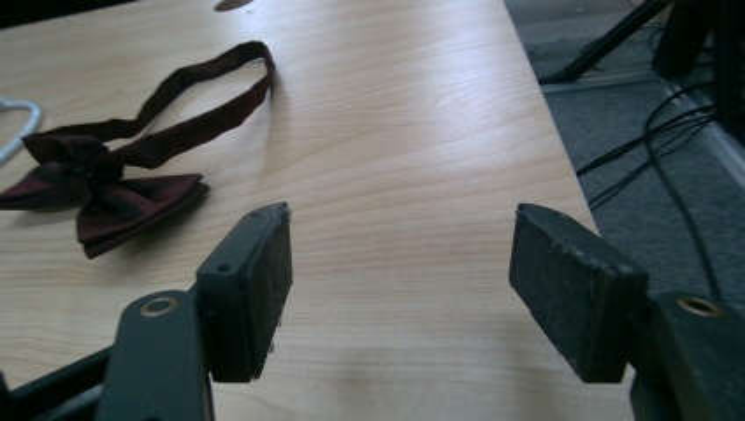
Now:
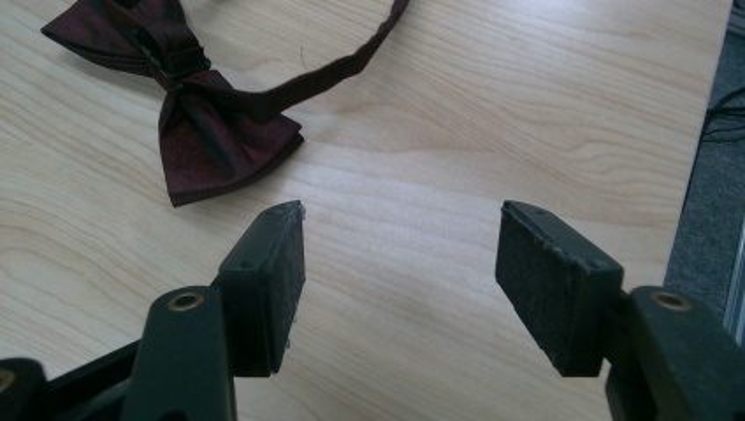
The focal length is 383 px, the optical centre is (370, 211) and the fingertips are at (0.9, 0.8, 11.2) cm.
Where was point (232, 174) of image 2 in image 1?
[140, 215]
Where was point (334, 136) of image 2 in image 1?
[236, 178]
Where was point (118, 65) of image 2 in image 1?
[50, 199]
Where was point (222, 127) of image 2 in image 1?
[129, 193]
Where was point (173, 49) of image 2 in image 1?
[79, 149]
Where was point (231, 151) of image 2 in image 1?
[137, 202]
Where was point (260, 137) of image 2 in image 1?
[168, 194]
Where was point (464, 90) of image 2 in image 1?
[332, 112]
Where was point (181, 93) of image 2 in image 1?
[96, 185]
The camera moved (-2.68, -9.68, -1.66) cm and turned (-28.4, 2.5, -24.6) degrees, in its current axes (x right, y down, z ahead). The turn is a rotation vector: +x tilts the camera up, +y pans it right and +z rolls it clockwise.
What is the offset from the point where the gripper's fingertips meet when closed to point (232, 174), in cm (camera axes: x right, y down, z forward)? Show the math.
Match in image 1: (140, 215)
Lens distortion: small
Corrected for the turn = (140, 215) rotated by (28.4, -2.5, 24.6) degrees = (136, -122)
Shift in y = -122 - 174 = -296 px
Pixels from centre = -122 - 211 = -333 px
Depth = (focal length * move down - pixels from centre * move ahead) / shift = (383 * (-9.68) - (-333) * (-1.66)) / (-296) = (-3707.44 - 552.78) / (-296) = -4260.22 / (-296) = 14.4 cm
Right of the camera = (x - centre x) * depth / focal length = (232 - 370) * 14.4 / 383 = -5.2 cm
Down from the camera = (y - centre y) * depth / focal length = (174 - 211) * 14.4 / 383 = -1.4 cm
From the fingertips = (right, down, depth) - fingertips = (-5.2, -1.4, 14.4) - (0.9, 0.8, 11.2) = (-6.1, -2.2, 3.2) cm
Between the fingers? no
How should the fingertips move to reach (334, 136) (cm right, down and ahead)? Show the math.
Match in image 1: (236, 178)
Lens distortion: small
Corrected for the turn = (236, 178) rotated by (28.4, -2.5, 24.6) degrees = (263, -115)
Shift in y = -115 - 136 = -251 px
Pixels from centre = -115 - 211 = -326 px
Depth = (focal length * move down - pixels from centre * move ahead) / shift = (383 * (-9.68) - (-326) * (-1.66)) / (-251) = (-3707.44 - 541.16) / (-251) = -4248.6 / (-251) = 16.9 cm
Right of the camera = (x - centre x) * depth / focal length = (334 - 370) * 16.9 / 383 = -1.6 cm
Down from the camera = (y - centre y) * depth / focal length = (136 - 211) * 16.9 / 383 = -3.3 cm
From the fingertips = (right, down, depth) - fingertips = (-1.6, -3.3, 16.9) - (0.9, 0.8, 11.2) = (-2.5, -4.1, 5.7) cm
Between the fingers? no
